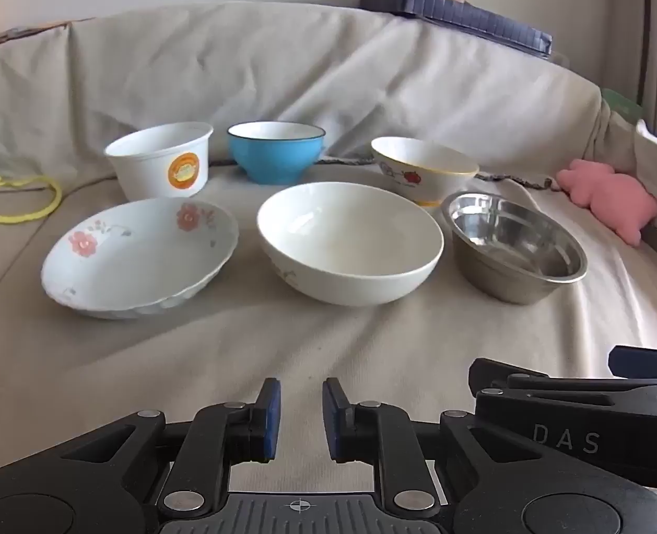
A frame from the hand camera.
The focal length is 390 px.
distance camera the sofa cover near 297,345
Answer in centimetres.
Looks like 29.3 cm.
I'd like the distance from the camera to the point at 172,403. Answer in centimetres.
Roughly 23.7 cm from the viewpoint.
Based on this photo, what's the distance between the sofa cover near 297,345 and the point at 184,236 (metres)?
About 0.182 m, straight-line.
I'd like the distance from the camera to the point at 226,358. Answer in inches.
It's about 10.8 in away.
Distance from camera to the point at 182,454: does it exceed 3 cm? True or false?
True
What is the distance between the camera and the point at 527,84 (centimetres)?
I'd say 66.5 cm.
